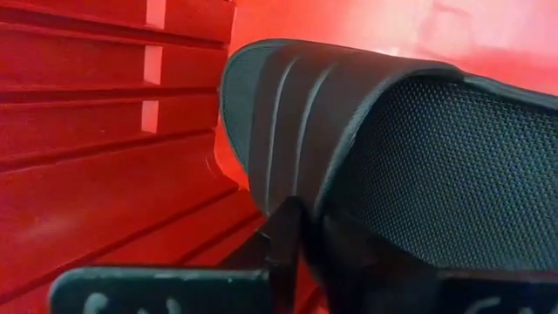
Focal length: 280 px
Is the surface at (462, 64) more distant from the camera than 0.34 m? Yes or no?
Answer: no
Find the depth of the surface at (273, 91). [m] No need to be exact.
Answer: 0.13
please estimate depth for the surface at (409, 46)
[m] No need to be exact.
Answer: 0.15
In this picture, how far from the camera is the surface at (183, 167) in m? No need to be exact.
Answer: 0.21
What's the camera depth reading for the surface at (166, 114) in m? No need to be exact.
Answer: 0.19
what depth is the surface at (28, 153) at
[m] No need to be exact.
Answer: 0.13
